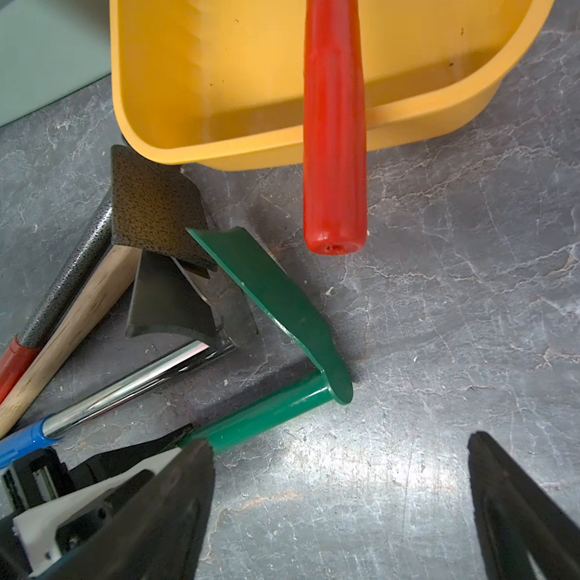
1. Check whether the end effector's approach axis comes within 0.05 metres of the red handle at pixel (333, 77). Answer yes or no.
no
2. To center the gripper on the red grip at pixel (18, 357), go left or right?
left
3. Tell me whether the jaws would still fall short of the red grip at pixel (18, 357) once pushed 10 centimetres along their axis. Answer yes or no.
yes
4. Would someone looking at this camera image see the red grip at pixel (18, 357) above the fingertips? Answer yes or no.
yes
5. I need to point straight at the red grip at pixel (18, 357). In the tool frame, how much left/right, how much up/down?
left by 31.7 centimetres, down by 11.9 centimetres
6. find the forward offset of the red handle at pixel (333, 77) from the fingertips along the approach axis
~9.0 centimetres
